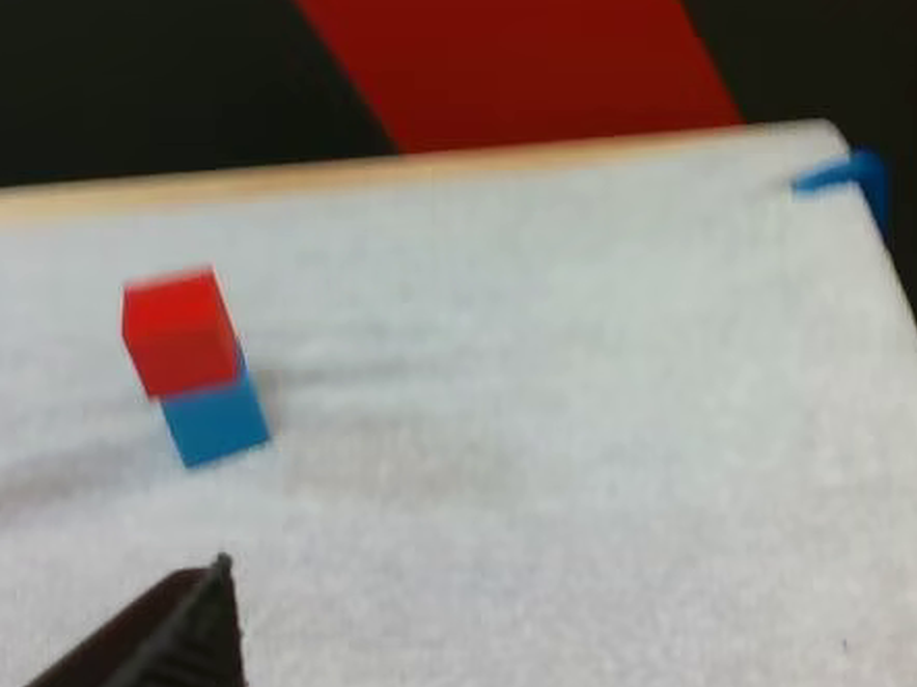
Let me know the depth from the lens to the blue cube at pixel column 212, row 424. From where the picture was taken, the blue cube at pixel column 212, row 424 is about 56.8 cm away.
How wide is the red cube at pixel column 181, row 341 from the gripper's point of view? For the red cube at pixel column 181, row 341, the width is 4.2 cm.
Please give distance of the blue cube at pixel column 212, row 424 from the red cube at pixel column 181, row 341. The Euclidean distance from the blue cube at pixel column 212, row 424 to the red cube at pixel column 181, row 341 measures 5.0 cm.
